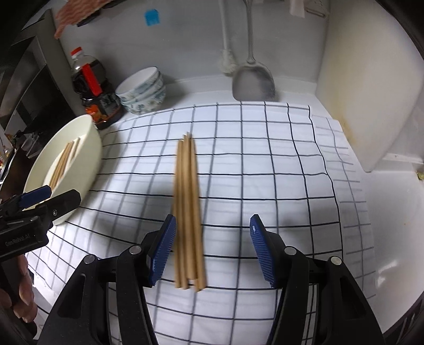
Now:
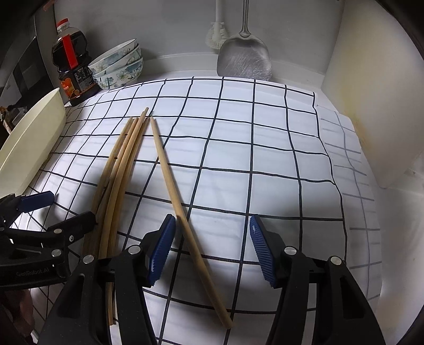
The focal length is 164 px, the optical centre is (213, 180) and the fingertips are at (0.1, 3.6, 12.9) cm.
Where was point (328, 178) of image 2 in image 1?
[322, 171]
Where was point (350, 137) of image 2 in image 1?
[339, 137]
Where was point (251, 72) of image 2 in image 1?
[260, 93]
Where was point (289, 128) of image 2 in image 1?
[293, 138]
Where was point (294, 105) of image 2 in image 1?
[295, 119]
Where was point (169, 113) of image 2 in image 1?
[206, 135]
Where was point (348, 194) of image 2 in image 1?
[338, 179]
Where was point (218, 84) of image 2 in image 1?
[238, 108]
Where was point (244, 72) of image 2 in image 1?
[254, 94]
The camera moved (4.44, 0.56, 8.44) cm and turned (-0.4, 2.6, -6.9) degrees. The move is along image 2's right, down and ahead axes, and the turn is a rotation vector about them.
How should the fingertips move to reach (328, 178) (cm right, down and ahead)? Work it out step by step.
In image 1: (322, 171)
Lens distortion: too large to triangulate
Depth by eye ~ 13.7 cm
Right of the camera ~ 11.8 cm
Down from the camera ~ -0.2 cm
From the fingertips = (right, down, depth) - fingertips = (11.8, -0.2, 13.7) - (0.1, 3.6, 12.9) = (11.7, -3.8, 0.8) cm
Between the fingers? no
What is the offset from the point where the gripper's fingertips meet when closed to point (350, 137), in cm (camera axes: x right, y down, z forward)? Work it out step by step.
In image 1: (339, 137)
Lens distortion: too large to triangulate
Depth by eye ~ 17.1 cm
Right of the camera ~ 20.2 cm
Down from the camera ~ -6.4 cm
From the fingertips = (right, down, depth) - fingertips = (20.2, -6.4, 17.1) - (0.1, 3.6, 12.9) = (20.1, -10.0, 4.2) cm
Between the fingers? no
